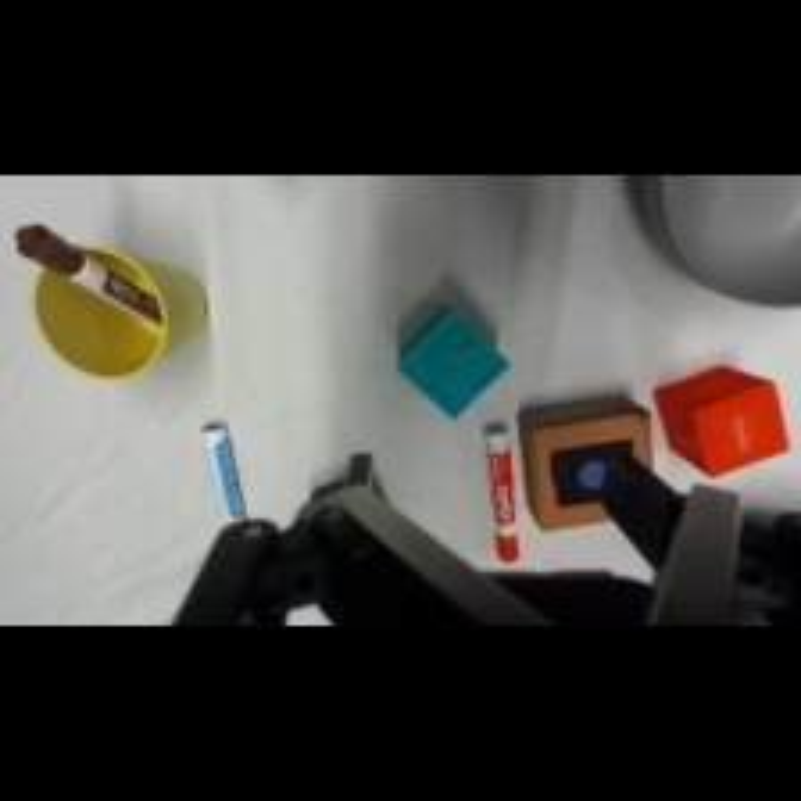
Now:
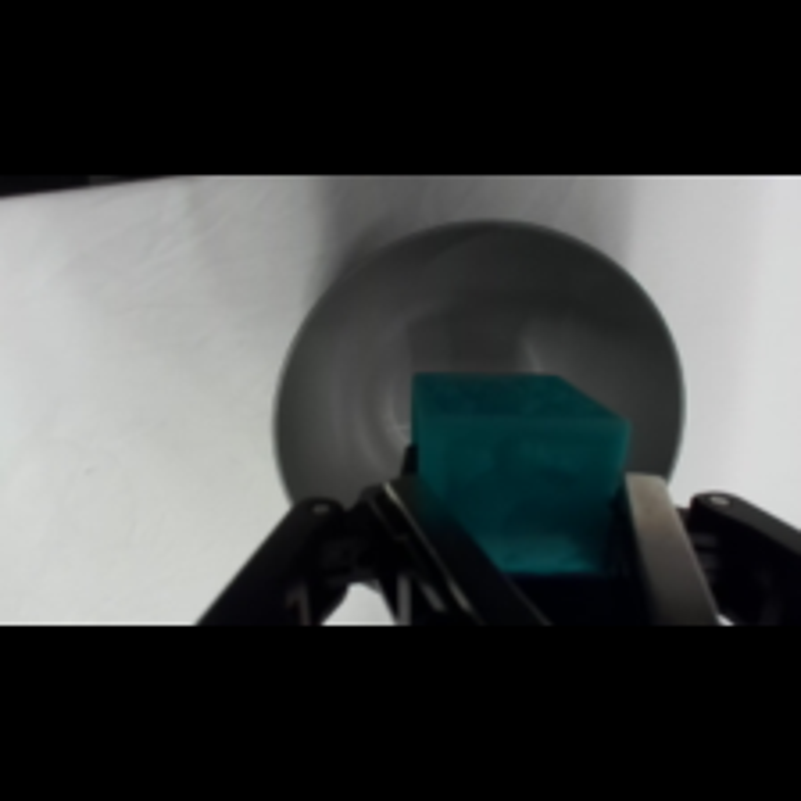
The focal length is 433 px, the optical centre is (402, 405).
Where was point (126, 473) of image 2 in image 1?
[453, 204]
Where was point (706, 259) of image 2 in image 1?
out of view
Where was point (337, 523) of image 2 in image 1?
on the gripper
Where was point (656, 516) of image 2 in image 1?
on the gripper
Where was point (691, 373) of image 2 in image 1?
out of view
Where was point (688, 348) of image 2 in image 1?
out of view
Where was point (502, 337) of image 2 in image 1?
out of view
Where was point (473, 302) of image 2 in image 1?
out of view
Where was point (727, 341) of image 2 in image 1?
out of view
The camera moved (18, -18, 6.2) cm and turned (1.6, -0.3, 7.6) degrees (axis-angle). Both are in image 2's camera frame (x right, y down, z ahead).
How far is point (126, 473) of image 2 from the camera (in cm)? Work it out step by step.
In image 1: (453, 204)
Lens distortion: small
Without the rotation = (453, 204) rotated by (-1.6, 0.3, -7.6) degrees = (429, 213)
Disparity in x = 429 − 126 = 303 px
Pixels from centre = 429 − 402 = 27 px
Depth = (focal length × move right − pixels from centre × move ahead) ÷ disparity = (433 × 18 − 27 × 6.2) ÷ 303 = (7794 − 167.4) ÷ 303 = 7626.6 ÷ 303 = 25.2 cm
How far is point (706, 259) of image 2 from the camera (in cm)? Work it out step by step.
In image 1: out of view, so can't triangulate
Depth ≈ 22.8 cm
